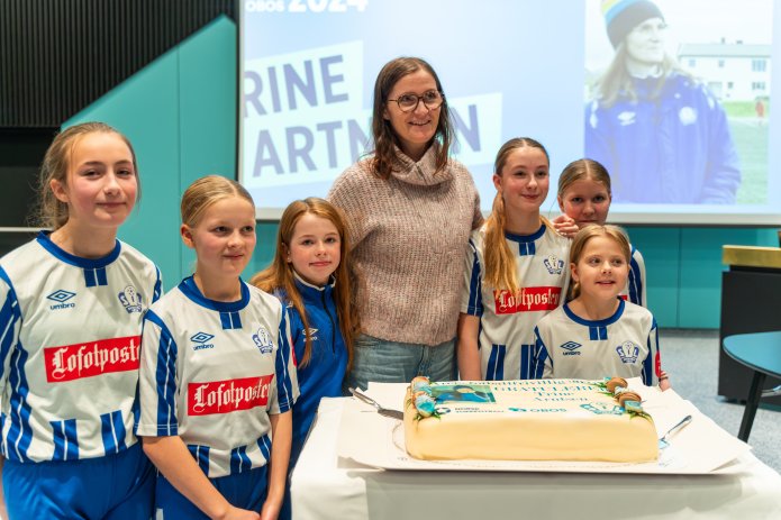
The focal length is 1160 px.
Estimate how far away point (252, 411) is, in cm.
250.4
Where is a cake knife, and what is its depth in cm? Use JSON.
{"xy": [377, 406], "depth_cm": 239.8}
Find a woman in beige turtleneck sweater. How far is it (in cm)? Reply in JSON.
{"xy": [407, 230], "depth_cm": 298.1}
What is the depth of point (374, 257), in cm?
301.7
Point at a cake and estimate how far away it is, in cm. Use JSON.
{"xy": [528, 420], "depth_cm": 217.1}
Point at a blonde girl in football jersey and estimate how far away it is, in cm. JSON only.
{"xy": [511, 270], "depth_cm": 302.5}
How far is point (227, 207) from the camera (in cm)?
253.0
